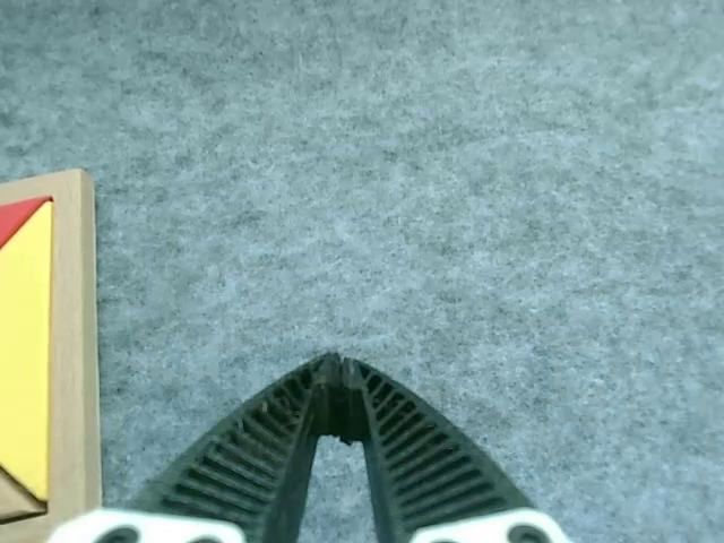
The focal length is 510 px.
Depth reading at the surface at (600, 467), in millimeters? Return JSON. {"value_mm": 142}
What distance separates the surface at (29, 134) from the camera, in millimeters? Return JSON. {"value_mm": 194}
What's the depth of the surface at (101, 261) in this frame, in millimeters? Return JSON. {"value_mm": 173}
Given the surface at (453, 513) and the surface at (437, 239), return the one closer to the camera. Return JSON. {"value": "surface at (453, 513)"}
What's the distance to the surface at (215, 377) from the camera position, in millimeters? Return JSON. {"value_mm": 155}
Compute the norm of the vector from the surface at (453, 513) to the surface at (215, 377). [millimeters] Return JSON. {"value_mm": 97}
